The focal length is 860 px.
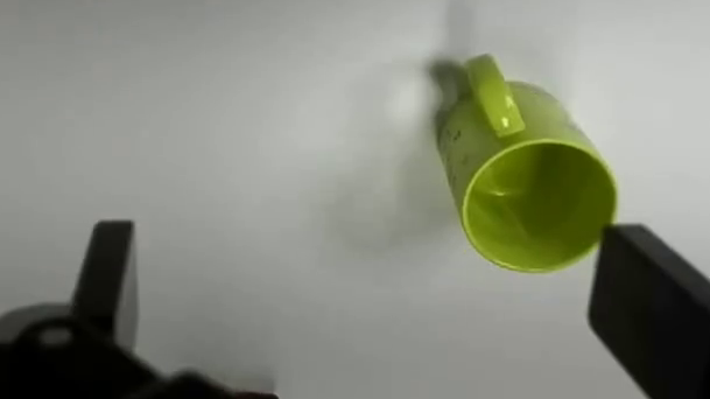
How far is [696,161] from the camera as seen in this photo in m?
0.61

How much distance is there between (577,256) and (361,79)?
0.17 m

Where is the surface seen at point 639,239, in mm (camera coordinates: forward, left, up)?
(158, -48, -7)

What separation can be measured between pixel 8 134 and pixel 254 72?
0.18 m

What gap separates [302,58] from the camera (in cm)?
55.5

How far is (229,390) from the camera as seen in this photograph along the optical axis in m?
0.69

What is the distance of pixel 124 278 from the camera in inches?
5.19

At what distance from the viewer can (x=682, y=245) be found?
63.9cm

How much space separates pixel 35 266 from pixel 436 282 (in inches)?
11.82

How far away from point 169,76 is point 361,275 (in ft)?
0.67

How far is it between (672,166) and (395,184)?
0.586 ft

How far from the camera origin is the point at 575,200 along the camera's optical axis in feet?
1.78

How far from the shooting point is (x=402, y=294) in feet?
2.13

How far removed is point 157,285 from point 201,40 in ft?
0.65

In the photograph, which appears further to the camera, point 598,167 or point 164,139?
point 164,139

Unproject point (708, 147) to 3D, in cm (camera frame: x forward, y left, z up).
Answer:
(60.1, -22.5, 3.5)

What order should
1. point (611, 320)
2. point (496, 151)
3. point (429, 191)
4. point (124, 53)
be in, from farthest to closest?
point (429, 191) > point (124, 53) > point (496, 151) > point (611, 320)

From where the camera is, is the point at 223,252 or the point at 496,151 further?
the point at 223,252

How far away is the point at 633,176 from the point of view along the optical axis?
0.61 m

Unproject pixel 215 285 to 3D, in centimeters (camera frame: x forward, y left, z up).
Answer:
(64.0, 10.6, -6.5)

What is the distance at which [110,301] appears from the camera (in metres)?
0.12

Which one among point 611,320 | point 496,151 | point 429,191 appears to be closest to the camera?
point 611,320

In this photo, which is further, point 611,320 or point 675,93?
point 675,93
